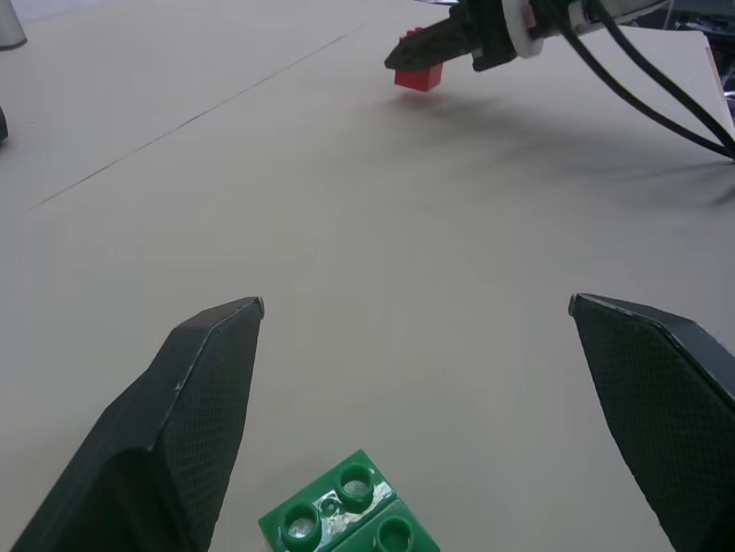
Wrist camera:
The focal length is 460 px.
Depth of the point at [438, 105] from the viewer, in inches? It's 14.7 in away.
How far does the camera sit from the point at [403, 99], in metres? It's about 0.383 m away.
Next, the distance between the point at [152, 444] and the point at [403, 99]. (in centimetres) Somewhere around 37.4 cm.
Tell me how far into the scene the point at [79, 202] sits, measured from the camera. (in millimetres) 267 mm from the camera.
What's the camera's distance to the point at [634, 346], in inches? I'd estimate 3.1 in.
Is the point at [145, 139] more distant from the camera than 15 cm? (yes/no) Yes
